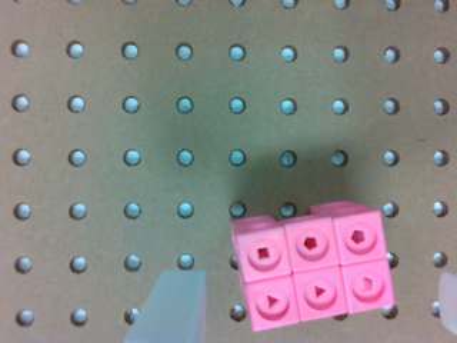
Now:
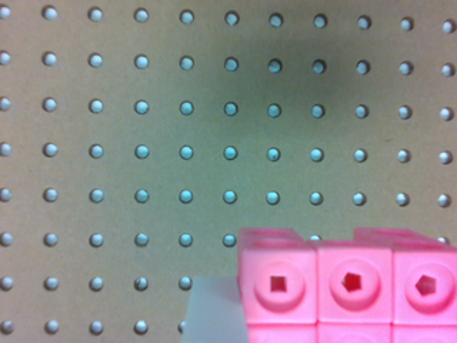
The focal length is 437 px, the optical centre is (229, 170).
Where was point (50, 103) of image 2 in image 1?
[22, 101]
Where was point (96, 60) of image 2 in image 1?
[76, 50]
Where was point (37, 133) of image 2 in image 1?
[6, 137]
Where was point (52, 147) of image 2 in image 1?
[24, 154]
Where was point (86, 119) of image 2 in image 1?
[64, 119]
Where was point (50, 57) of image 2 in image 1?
[21, 47]
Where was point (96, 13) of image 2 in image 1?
out of view
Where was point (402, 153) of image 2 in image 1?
[439, 155]
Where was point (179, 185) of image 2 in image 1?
[177, 196]
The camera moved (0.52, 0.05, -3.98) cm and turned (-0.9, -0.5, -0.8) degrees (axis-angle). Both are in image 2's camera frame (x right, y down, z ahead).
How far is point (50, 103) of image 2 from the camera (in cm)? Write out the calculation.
In image 1: (22, 101)
Lens distortion: small
With the camera's turn undone = (22, 101) rotated by (0.9, 0.5, 0.8) degrees = (27, 91)
Parallax in x = 27 - 50 = -23 px
Pixels from centre = 27 - 229 = -202 px
Depth = (focal length * move right - pixels from centre * move ahead) / parallax = (437 * 0.52 - (-202) * (-3.98)) / (-23) = (227.24 - 803.96) / (-23) = -576.72 / (-23) = 25.1 cm
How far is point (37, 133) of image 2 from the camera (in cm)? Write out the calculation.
In image 1: (6, 137)
Lens distortion: small
With the camera's turn undone = (6, 137) rotated by (0.9, 0.5, 0.8) degrees = (11, 127)
Parallax in x = 11 - 37 = -26 px
Pixels from centre = 11 - 229 = -218 px
Depth = (focal length * move right - pixels from centre * move ahead) / parallax = (437 * 0.52 - (-218) * (-3.98)) / (-26) = (227.24 - 867.64) / (-26) = -640.4 / (-26) = 24.6 cm
